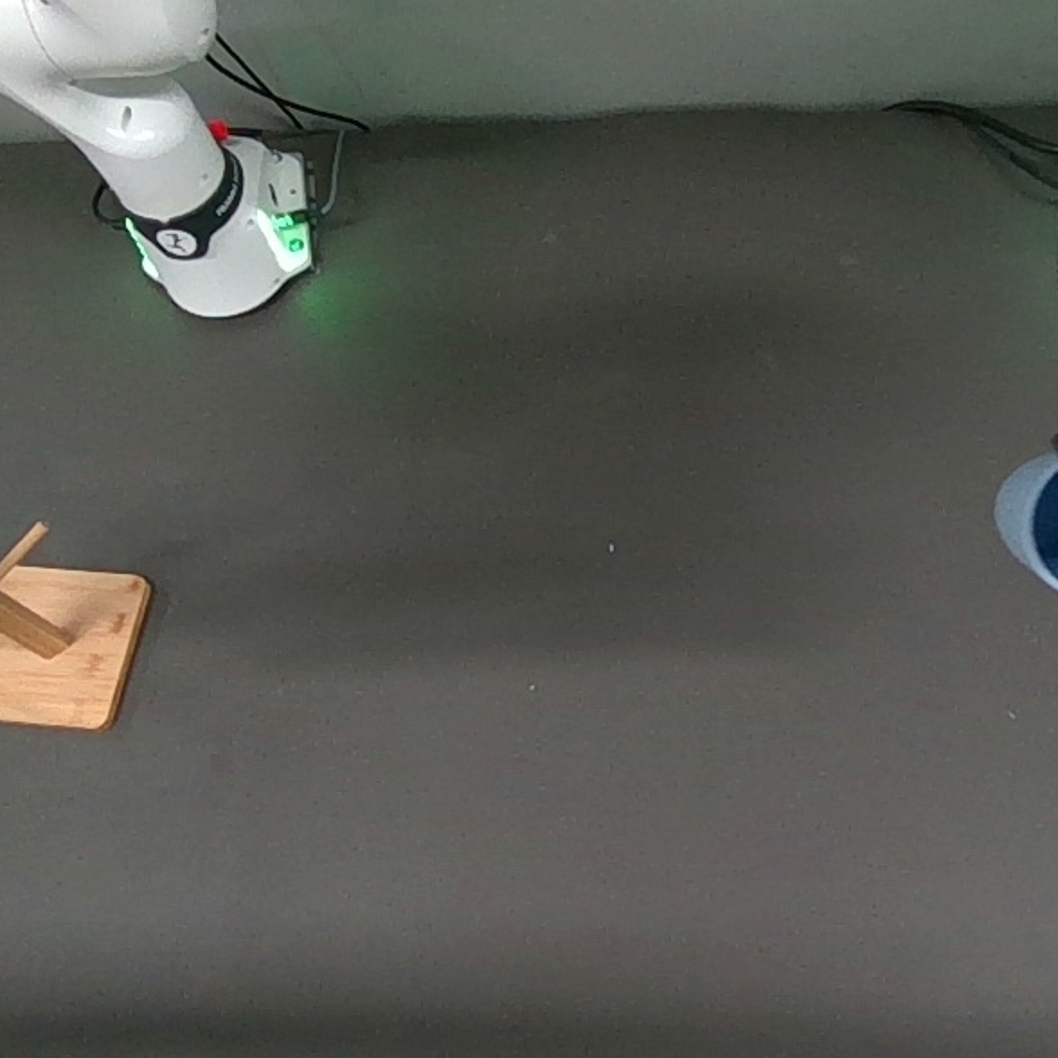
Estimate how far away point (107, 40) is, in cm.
93.8
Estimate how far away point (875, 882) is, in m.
1.031
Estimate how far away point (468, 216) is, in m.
1.298
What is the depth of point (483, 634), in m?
1.129
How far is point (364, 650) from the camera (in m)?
1.124
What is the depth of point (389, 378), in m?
1.231
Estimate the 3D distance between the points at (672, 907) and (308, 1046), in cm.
33.0
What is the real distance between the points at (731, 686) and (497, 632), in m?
0.231
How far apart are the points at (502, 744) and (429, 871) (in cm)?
13.2
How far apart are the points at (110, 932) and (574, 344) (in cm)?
72.0
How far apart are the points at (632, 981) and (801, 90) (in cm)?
98.5
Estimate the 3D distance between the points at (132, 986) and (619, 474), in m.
0.647
